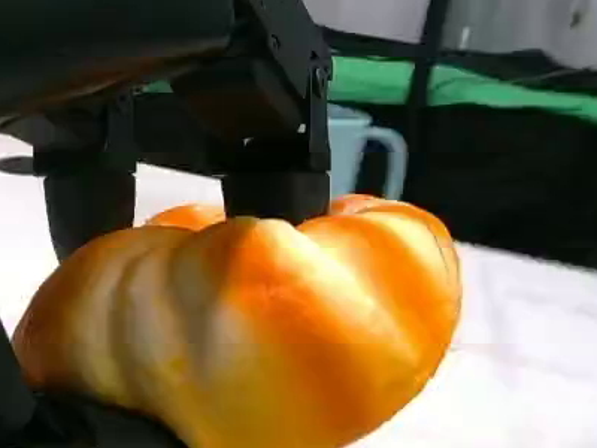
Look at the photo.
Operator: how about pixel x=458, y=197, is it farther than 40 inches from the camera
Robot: No.
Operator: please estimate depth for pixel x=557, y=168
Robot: 64.7 centimetres.
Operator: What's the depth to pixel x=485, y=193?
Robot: 65.8 centimetres.
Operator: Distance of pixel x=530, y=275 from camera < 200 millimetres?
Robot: No.
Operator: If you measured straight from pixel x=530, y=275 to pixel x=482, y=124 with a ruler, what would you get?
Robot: 25.8 centimetres.
